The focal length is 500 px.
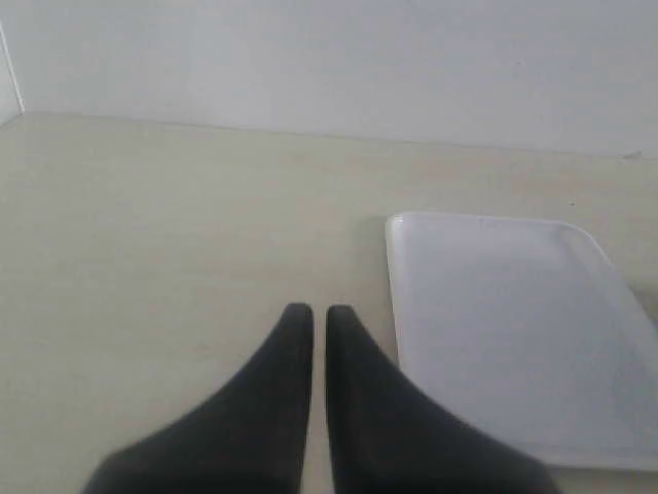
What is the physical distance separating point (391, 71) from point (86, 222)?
35.4cm

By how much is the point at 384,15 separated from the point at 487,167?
0.206 m

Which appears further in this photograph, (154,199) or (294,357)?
(154,199)

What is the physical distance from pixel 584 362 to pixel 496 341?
0.192 feet

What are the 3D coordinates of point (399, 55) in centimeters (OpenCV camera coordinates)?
(8.0, -18.6, 56.1)

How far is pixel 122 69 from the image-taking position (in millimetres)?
594

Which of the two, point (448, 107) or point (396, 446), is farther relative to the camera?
point (448, 107)

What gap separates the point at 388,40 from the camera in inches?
21.73

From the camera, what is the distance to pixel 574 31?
0.533 meters

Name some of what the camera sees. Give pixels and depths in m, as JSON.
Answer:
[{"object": "white tray", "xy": [514, 329], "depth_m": 0.372}]

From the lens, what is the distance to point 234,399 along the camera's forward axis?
0.078 meters

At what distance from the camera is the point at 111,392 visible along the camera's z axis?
31.0cm

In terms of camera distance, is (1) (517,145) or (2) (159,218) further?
(1) (517,145)

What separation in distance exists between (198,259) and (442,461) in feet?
1.243

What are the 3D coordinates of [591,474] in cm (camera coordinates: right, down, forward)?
(14.6, 13.8, 28.1)

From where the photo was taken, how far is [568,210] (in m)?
0.523

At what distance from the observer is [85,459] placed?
0.274 m

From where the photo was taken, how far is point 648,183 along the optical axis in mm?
581
